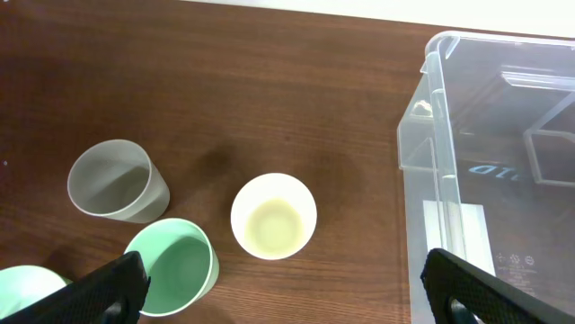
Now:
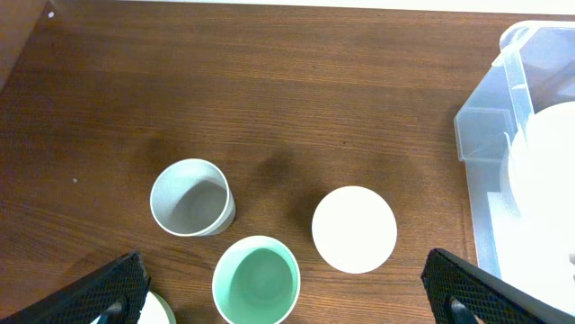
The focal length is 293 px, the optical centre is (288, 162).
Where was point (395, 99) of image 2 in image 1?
[342, 99]
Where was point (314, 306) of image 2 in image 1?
[240, 300]
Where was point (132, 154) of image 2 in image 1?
[71, 140]
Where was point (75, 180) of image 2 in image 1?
[5, 163]
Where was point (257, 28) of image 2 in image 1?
[214, 26]
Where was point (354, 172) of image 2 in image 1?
[294, 167]
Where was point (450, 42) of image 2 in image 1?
[399, 50]
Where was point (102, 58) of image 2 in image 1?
[54, 45]
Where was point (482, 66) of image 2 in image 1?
hidden
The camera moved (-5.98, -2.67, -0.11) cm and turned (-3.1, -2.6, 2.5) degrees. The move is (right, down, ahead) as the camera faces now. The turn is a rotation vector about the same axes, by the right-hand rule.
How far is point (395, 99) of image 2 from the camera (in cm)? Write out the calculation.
In image 1: (342, 99)
Lens distortion: small
Without the rotation = (342, 99) rotated by (3.1, 2.6, -2.5) degrees = (353, 79)
Disparity in x = 353 - 395 = -42 px
Pixels from centre = 353 - 288 = 65 px
Depth = (focal length * move right - pixels from centre * move ahead) / disparity = (293 * (-5.98) - 65 * (-0.11)) / (-42) = (-1752.14 - (-7.15)) / (-42) = -1744.99 / (-42) = 41.5 cm
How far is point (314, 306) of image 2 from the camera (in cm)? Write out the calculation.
In image 1: (240, 300)
Lens distortion: small
Without the rotation = (240, 300) rotated by (3.1, 2.6, -2.5) degrees = (260, 282)
Disparity in x = 260 - 314 = -54 px
Pixels from centre = 260 - 288 = -28 px
Depth = (focal length * move right - pixels from centre * move ahead) / disparity = (293 * (-5.98) - (-28) * (-0.11)) / (-54) = (-1752.14 - 3.08) / (-54) = -1755.22 / (-54) = 32.5 cm
